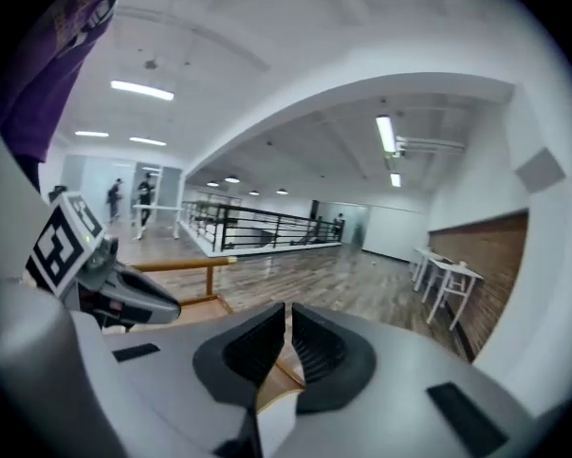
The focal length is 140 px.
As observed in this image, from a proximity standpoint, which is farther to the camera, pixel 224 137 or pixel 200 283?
pixel 224 137

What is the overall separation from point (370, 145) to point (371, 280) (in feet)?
11.102

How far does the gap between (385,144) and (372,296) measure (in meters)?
2.933

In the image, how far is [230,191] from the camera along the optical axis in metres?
5.709

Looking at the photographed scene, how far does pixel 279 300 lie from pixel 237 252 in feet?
5.321

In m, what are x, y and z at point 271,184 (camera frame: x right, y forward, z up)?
(-0.567, 5.570, 1.771)

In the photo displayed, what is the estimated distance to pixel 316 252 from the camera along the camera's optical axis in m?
4.289

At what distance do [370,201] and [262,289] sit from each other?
515.8 cm

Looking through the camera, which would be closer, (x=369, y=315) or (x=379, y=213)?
(x=369, y=315)

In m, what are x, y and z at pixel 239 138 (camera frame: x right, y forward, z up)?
(-0.774, 2.130, 1.505)

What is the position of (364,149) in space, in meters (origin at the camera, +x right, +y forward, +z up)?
(2.210, 3.486, 2.280)

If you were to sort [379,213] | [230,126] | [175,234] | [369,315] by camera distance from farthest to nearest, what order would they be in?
1. [379,213]
2. [175,234]
3. [230,126]
4. [369,315]

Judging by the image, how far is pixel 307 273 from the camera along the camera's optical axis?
8.312ft

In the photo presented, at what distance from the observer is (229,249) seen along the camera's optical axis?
9.337ft

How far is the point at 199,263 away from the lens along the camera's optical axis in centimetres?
39.0

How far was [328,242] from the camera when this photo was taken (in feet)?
17.392

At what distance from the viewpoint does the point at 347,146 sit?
3584 millimetres

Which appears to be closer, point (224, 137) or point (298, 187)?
point (224, 137)

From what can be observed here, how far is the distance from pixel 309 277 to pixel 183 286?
190.0 centimetres

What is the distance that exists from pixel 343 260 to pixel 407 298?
2153 millimetres

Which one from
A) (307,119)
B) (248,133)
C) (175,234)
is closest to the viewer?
(248,133)

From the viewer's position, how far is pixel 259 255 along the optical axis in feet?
10.409

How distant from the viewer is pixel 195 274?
1766mm
